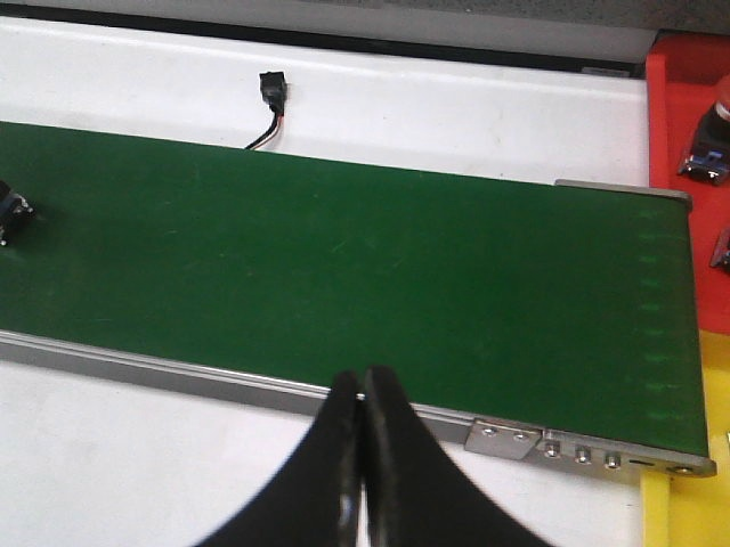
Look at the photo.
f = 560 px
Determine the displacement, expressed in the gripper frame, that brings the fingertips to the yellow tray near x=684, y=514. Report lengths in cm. 17.6cm right, 17.2cm down, 14.8cm forward
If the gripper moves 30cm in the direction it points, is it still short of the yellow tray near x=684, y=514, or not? no
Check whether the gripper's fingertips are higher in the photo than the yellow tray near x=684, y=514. yes
